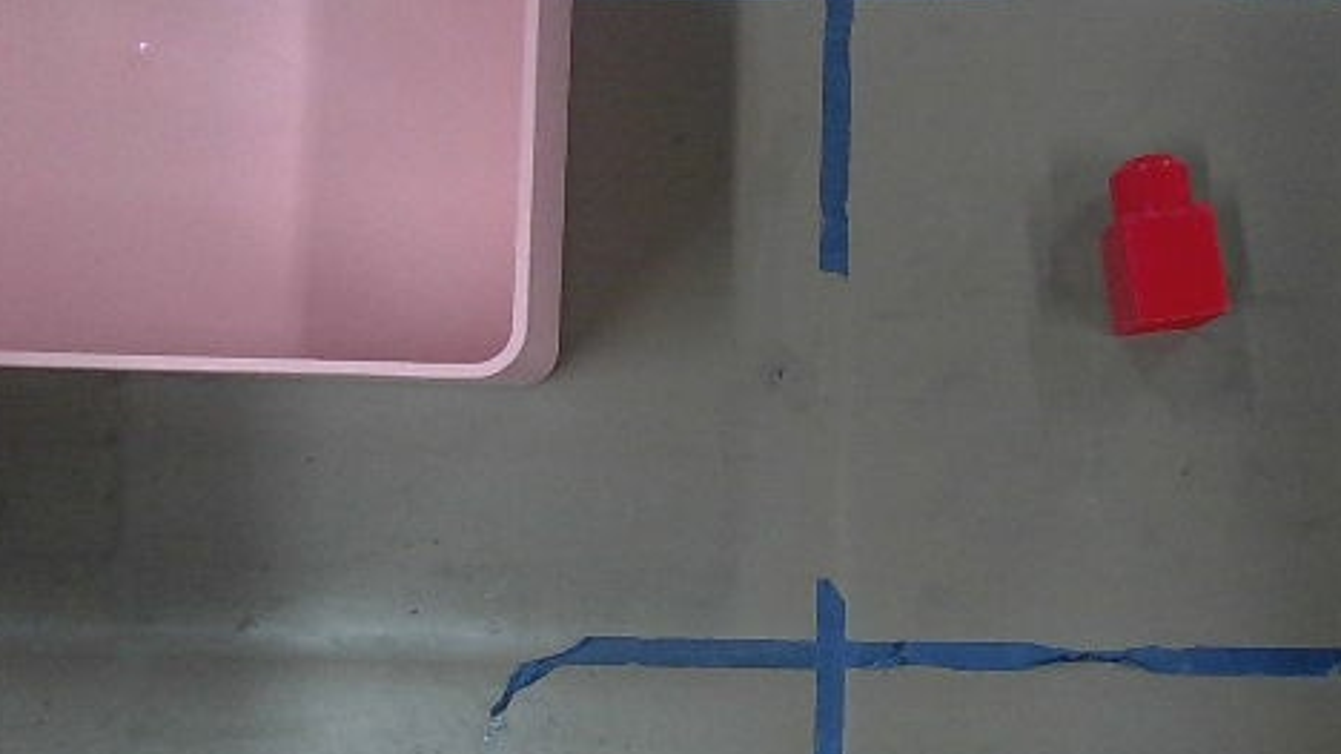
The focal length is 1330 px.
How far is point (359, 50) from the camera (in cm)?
47.4
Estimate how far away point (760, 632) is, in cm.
46.8
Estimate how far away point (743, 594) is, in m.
0.47
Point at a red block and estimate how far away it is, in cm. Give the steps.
Position in the image: (1164, 256)
Endpoints: (1147, 155), (1174, 328)
Apparent size = √((1174 - 1147)² + (328 - 155)²) = 175 px
Real size ≈ 6.1 cm
Depth = focal length × real size / apparent size = 1330 × 6.1 / 175 = 46.4 cm
